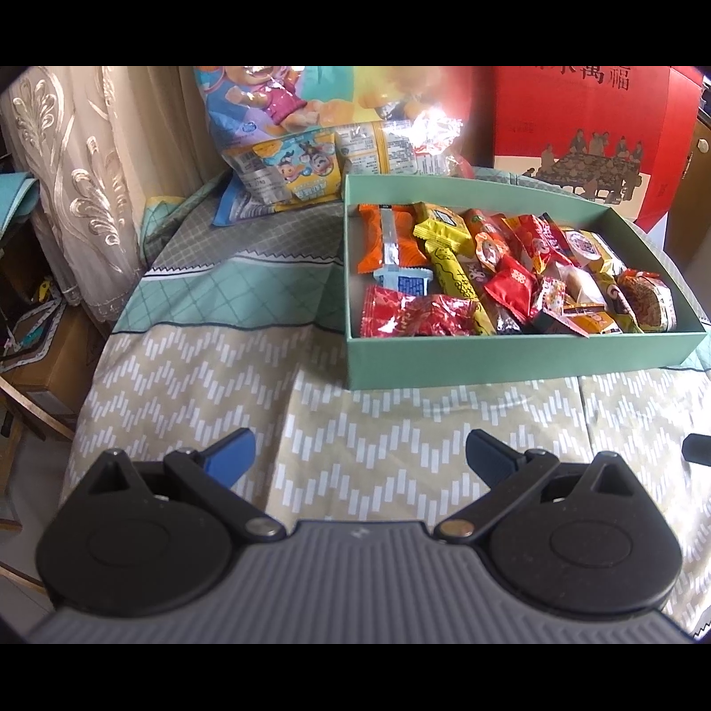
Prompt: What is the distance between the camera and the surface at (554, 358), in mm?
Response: 214 millimetres

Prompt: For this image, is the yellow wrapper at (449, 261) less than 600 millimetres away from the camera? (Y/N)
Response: Y

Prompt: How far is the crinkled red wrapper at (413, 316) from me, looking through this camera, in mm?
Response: 240 millimetres

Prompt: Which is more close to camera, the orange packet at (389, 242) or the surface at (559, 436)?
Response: The surface at (559, 436)

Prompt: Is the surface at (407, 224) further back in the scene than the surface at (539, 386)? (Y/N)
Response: Y

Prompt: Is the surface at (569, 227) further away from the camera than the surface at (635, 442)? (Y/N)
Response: Y

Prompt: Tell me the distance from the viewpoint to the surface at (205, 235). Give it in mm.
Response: 380 millimetres

